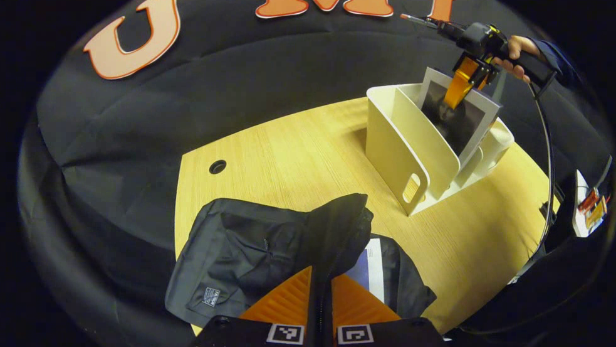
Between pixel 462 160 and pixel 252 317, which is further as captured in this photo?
pixel 462 160

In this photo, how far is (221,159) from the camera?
58.8 centimetres

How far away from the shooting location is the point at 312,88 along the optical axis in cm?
59.9

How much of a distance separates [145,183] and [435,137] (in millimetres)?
970

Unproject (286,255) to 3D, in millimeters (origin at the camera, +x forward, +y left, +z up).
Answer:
(301, 37, -150)

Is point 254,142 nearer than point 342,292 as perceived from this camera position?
No

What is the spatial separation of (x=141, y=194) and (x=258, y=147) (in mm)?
568

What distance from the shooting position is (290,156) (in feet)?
1.817

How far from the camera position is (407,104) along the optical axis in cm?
40.3

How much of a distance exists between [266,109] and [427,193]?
54.6cm

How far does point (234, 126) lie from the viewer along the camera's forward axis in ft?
2.029

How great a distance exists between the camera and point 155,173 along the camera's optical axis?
618mm

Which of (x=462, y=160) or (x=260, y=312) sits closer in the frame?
(x=260, y=312)

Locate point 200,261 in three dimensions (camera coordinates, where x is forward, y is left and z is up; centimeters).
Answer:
(29.0, 19.7, -17.3)

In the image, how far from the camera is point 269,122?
671mm

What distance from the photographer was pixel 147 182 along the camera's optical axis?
62.2 centimetres

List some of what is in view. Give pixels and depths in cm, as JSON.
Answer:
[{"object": "wooden desk", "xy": [304, 155], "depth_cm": 54.9}]

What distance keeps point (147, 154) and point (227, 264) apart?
0.553m
